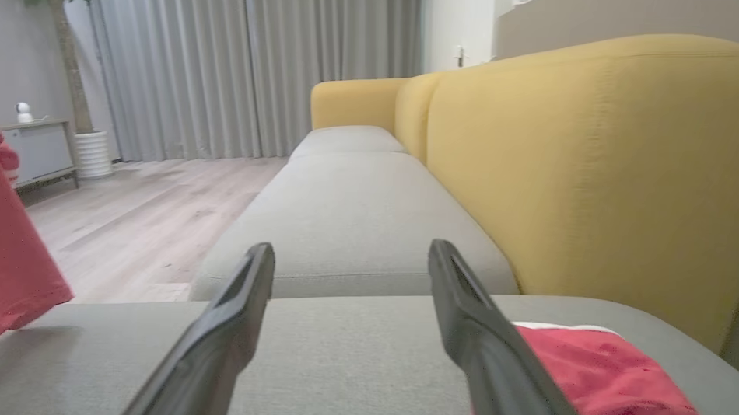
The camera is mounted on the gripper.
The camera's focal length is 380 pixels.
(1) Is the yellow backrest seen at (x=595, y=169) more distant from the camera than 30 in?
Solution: No.
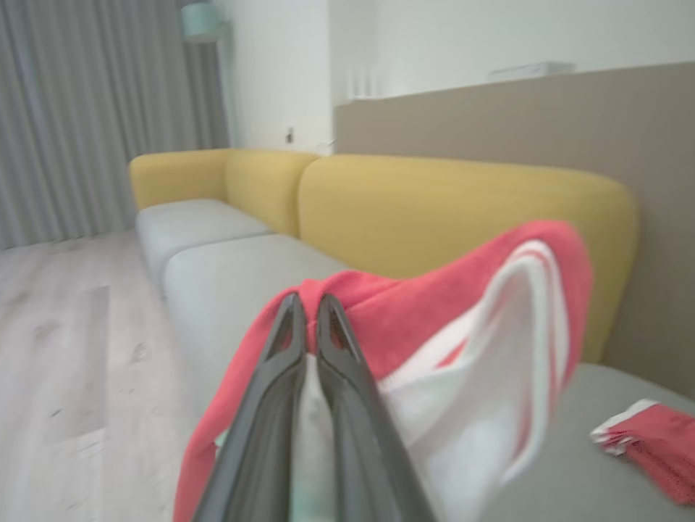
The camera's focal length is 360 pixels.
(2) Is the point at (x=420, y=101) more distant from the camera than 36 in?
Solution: Yes.
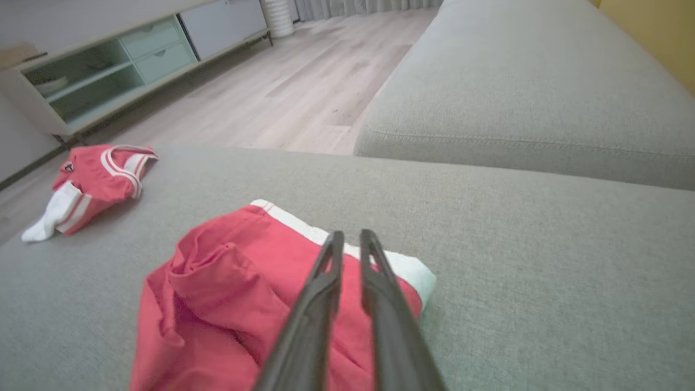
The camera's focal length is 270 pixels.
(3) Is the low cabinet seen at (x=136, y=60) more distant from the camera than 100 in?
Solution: No.
